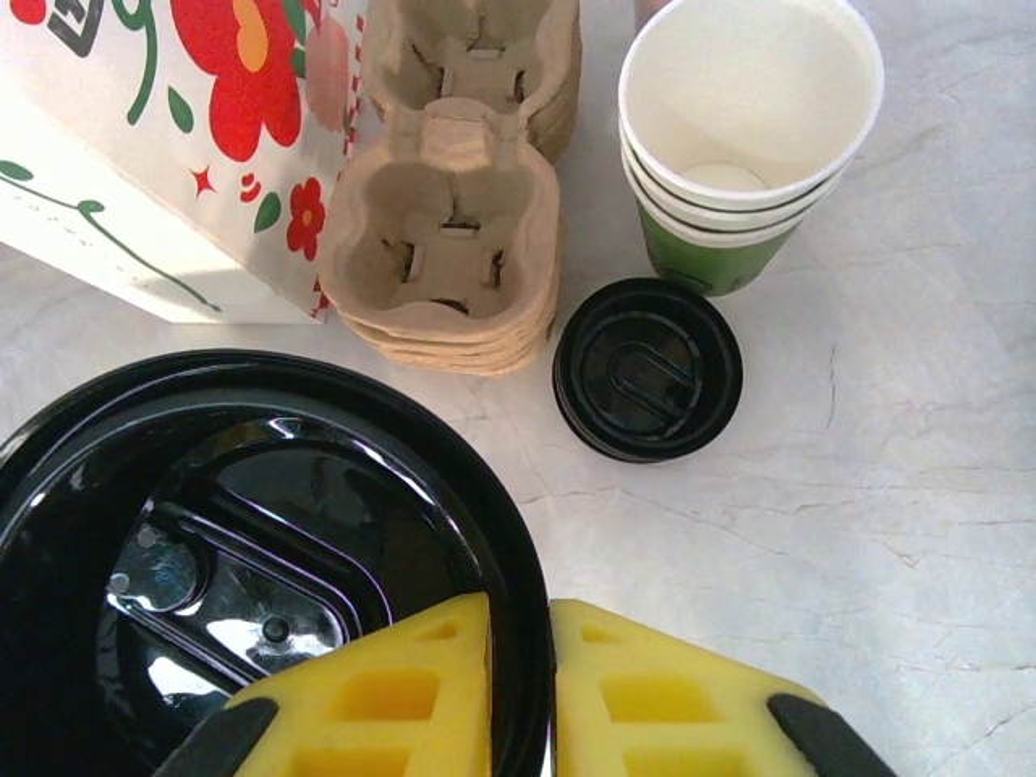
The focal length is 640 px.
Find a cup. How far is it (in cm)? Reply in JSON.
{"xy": [750, 97], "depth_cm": 25.8}
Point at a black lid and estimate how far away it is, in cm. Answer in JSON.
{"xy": [649, 356], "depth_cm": 32.2}
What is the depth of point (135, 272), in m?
0.316
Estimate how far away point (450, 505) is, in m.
0.089
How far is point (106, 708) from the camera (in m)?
0.104
